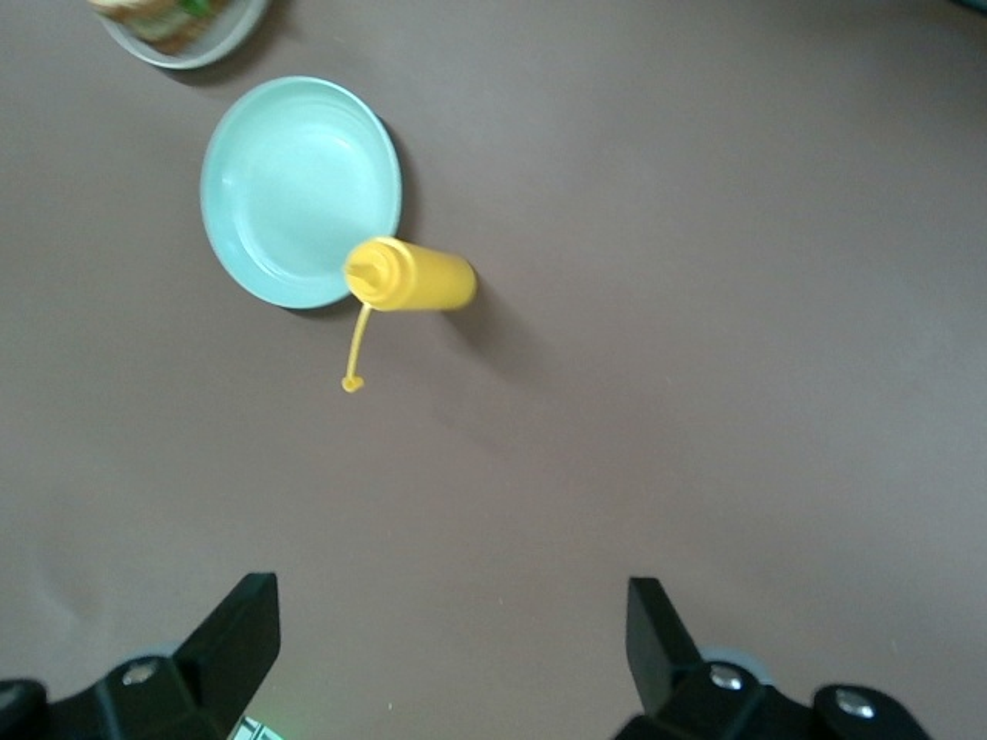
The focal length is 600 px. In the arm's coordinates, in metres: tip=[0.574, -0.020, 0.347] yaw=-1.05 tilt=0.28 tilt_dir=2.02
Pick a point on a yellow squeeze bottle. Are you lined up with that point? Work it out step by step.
Yellow squeeze bottle: at (392, 273)
Where the gripper would land: (595, 404)
Error right in the picture ~ -0.111 m
Error up in the picture ~ 0.102 m
Picture right, in the arm's axes = (cos(yaw), sin(yaw)) = (cos(-1.05), sin(-1.05)) = (0.498, -0.867)
Picture up, in the arm's axes = (-sin(yaw), cos(yaw)) = (0.867, 0.498)
Move = error right * picture right + error up * picture up = -0.111 * (0.498, -0.867) + 0.102 * (0.867, 0.498) = (0.033, 0.147) m
Goal = tip + move = (0.574, -0.020) + (0.033, 0.147) = (0.607, 0.127) m
Distance to move = sqrt(0.033**2 + 0.147**2) = 0.151 m
Lined up (within 0.02 m)? 0.151 >= 0.02, so no
